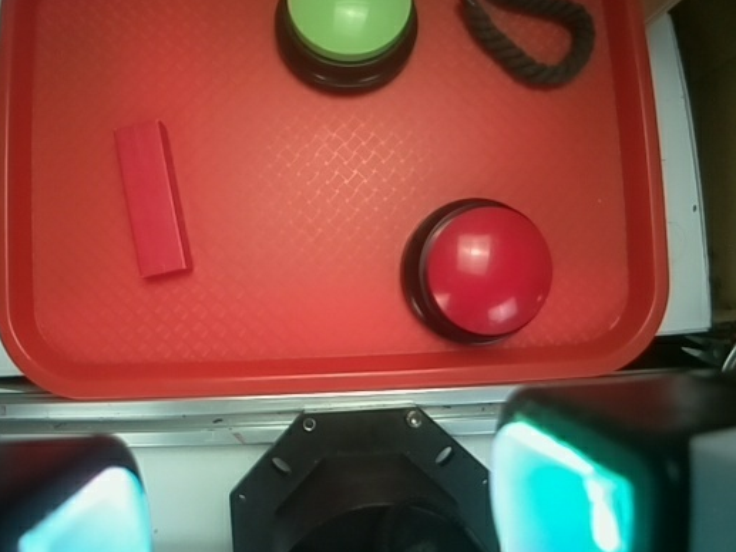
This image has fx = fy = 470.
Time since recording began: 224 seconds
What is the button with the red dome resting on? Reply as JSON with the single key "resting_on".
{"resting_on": "red tray"}

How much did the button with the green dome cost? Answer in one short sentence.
I can't tell its price from the photo.

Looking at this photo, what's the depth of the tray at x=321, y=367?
It's roughly 0.278 m from the lens.

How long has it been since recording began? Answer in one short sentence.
It has been 224 seconds since recording began.

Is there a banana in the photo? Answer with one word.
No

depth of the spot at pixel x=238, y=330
It's roughly 0.279 m from the lens.

